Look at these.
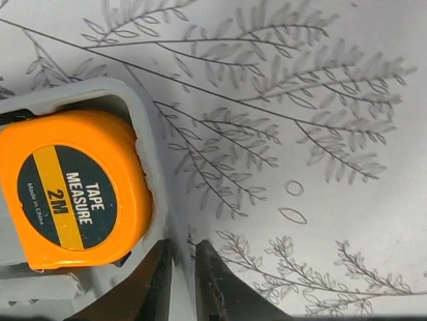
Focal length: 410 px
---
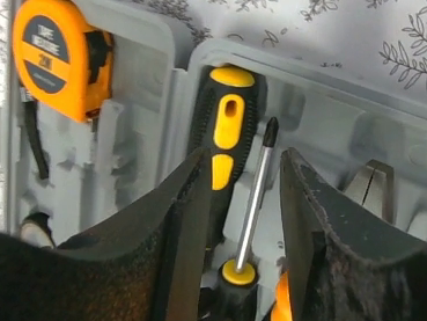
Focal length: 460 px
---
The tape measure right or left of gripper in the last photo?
Left.

